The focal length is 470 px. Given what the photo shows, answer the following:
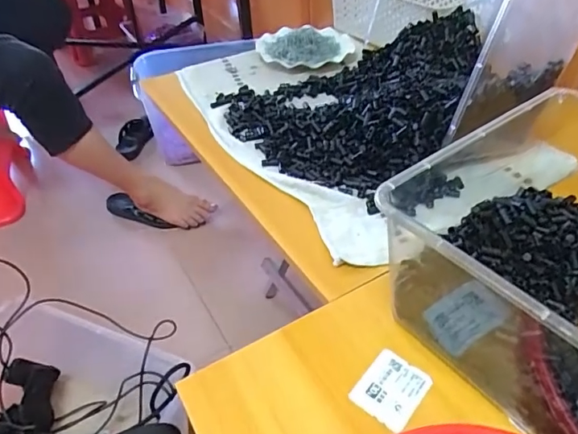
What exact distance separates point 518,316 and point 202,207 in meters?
0.968

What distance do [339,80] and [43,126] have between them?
0.744 m

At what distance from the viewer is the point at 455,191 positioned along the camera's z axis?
0.580 metres

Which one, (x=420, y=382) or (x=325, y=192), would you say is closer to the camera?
(x=420, y=382)

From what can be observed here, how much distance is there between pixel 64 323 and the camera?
65.2 cm

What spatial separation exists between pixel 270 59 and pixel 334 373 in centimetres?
61.8

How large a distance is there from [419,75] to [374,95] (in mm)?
71

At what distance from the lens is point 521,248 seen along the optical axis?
456 mm

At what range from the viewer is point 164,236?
51.82 inches

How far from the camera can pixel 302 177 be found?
61.0 centimetres

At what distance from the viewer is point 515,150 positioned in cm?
63.2

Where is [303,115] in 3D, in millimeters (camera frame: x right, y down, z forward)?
(22, -149, 689)

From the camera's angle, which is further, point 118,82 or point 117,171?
point 118,82

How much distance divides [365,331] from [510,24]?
481mm

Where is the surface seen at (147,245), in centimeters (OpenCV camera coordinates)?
(-39.0, 7.7, 132.8)

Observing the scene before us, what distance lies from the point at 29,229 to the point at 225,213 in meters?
0.557

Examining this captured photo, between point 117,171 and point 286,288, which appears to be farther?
point 117,171

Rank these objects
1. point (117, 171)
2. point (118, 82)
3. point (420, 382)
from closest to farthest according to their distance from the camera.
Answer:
point (420, 382) → point (117, 171) → point (118, 82)

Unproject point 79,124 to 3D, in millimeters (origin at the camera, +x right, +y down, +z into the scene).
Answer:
(-510, -226, 1164)

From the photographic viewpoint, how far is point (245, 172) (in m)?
0.640

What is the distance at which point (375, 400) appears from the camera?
0.397 metres

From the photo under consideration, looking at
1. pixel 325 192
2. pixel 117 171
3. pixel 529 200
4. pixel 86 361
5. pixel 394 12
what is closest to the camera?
pixel 529 200

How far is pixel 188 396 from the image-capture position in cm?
41.0
